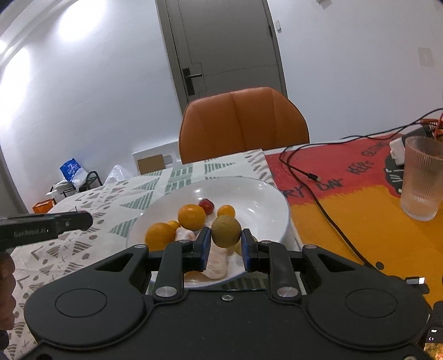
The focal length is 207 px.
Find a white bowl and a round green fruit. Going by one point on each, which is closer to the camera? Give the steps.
White bowl: at (266, 191), depth ~ 27.7 cm
Round green fruit: at (226, 231), depth ~ 13.1 cm
Comparison: 13.1 < 27.7
Closer: round green fruit
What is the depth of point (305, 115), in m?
1.375
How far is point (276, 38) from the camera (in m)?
1.366
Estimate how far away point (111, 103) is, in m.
1.510
